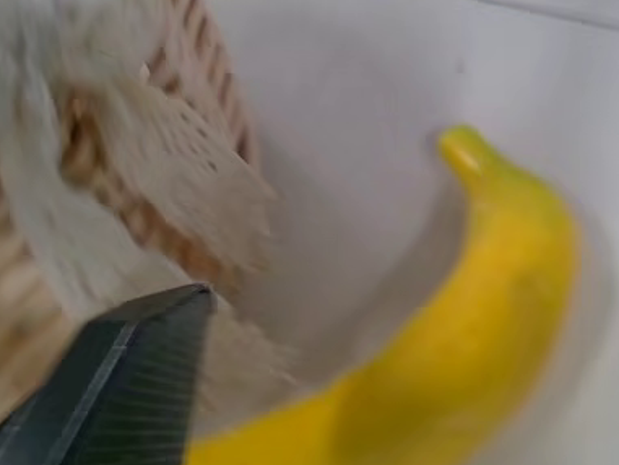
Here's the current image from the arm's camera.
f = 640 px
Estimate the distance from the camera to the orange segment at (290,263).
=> not in view
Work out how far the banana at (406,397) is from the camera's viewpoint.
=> 0.139 metres
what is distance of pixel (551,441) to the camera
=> 0.139 metres
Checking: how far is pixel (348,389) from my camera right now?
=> 0.143 metres
